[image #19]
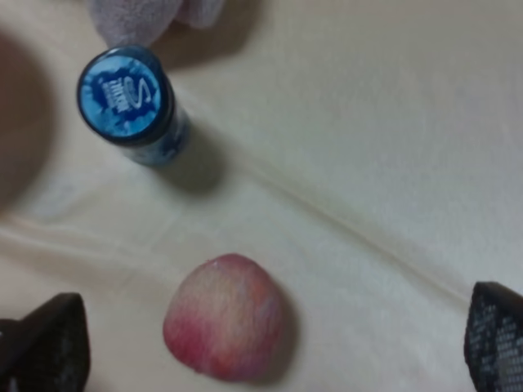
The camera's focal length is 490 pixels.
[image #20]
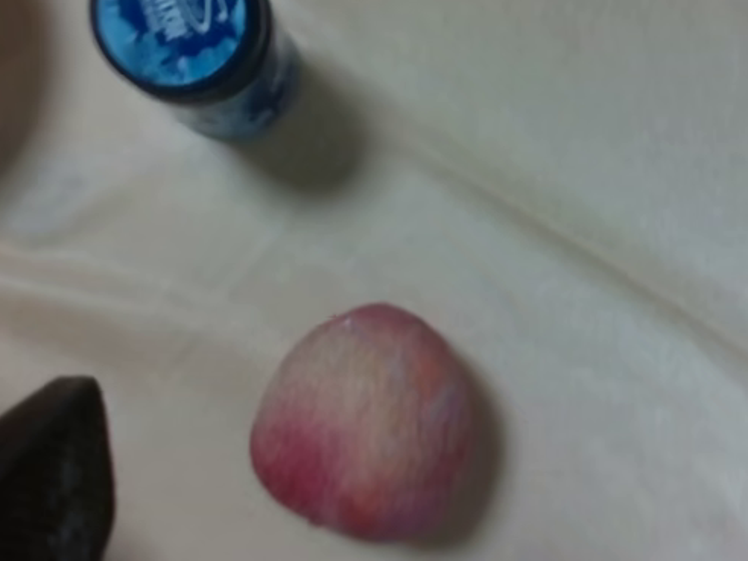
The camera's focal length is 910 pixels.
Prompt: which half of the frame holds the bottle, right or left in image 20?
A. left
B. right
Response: A

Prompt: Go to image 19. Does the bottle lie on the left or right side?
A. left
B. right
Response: A

